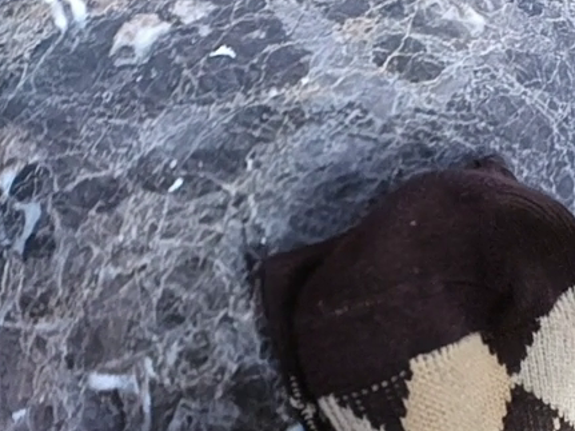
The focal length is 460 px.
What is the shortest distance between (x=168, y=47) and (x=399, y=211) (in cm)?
7.0

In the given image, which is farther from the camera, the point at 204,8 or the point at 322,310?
the point at 204,8

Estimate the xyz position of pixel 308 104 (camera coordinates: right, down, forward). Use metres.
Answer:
(0.005, -0.027, 0.108)

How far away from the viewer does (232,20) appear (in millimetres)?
111

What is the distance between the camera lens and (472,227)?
0.083 m

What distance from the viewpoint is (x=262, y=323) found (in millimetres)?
97

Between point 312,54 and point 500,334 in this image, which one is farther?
point 312,54

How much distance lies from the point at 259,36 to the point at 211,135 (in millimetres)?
29

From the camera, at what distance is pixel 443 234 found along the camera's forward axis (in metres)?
0.082

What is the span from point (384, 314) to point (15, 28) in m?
0.117

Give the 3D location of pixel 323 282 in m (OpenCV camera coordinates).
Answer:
(0.007, 0.012, 0.084)

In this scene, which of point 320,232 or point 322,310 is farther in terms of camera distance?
point 320,232

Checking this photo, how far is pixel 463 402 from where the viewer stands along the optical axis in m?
0.082

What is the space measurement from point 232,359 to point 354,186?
0.048 meters

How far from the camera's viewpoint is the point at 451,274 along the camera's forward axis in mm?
83

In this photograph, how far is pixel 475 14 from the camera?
0.122m

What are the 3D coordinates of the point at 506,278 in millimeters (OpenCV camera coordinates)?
(45, 12, 86)

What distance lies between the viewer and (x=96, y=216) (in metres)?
0.097

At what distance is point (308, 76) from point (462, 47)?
0.047m

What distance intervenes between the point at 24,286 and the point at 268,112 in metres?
0.069

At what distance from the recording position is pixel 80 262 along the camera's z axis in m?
0.095
